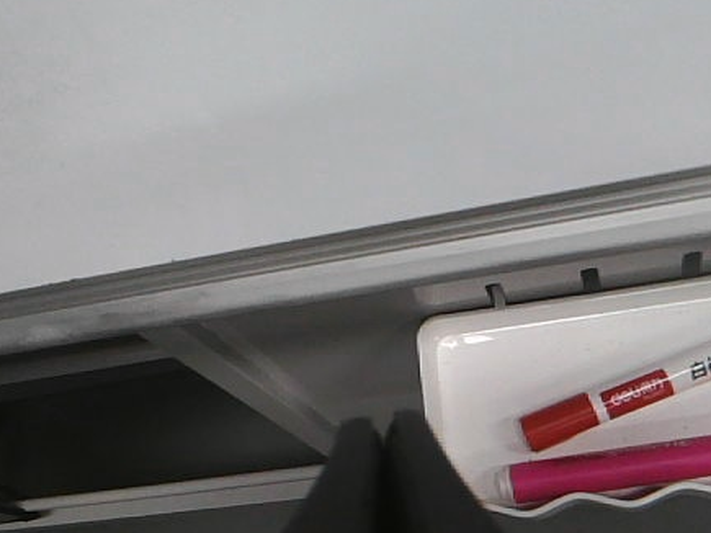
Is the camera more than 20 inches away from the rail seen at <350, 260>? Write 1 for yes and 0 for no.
0

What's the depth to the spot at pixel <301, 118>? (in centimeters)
approximately 21 centimeters

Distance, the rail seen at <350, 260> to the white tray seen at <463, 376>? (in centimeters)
approximately 15 centimeters

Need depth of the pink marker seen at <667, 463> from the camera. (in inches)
approximately 12 inches

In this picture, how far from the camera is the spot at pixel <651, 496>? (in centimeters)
approximately 31 centimeters

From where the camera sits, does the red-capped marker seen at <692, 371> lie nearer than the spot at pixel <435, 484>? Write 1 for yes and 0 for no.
0

